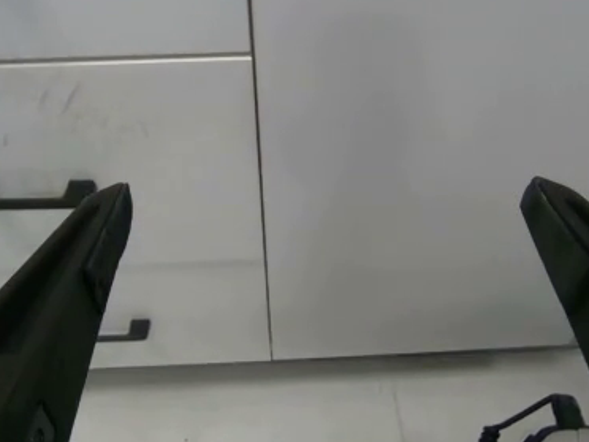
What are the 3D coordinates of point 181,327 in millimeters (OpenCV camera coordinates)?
(-125, 118, 575)

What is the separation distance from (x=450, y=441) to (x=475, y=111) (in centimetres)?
48.2

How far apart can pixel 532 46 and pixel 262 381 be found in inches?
21.79

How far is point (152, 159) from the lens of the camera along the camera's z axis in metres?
0.399

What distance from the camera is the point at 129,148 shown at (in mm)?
390

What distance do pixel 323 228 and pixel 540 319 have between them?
0.318 meters

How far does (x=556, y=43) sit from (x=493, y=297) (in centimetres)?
30.0

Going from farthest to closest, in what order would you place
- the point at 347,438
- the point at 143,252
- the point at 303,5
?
the point at 347,438, the point at 143,252, the point at 303,5

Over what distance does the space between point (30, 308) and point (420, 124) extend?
0.342m

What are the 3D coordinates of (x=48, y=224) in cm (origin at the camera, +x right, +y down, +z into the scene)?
(-21.3, 0.3, 44.9)

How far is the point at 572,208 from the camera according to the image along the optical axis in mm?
114

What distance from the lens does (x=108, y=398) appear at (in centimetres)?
71.5

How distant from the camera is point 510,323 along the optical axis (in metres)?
0.610

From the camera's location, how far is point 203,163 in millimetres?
404

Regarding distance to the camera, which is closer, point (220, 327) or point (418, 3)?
point (418, 3)

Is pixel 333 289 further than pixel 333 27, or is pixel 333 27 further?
pixel 333 289

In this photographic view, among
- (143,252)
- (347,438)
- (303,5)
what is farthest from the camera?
(347,438)

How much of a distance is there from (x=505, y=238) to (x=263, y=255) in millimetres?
231

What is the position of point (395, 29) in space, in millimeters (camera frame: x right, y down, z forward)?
(65, -123, 332)

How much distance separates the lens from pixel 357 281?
52.5 centimetres

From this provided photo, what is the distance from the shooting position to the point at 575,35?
344 mm

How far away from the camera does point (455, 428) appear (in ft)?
2.262
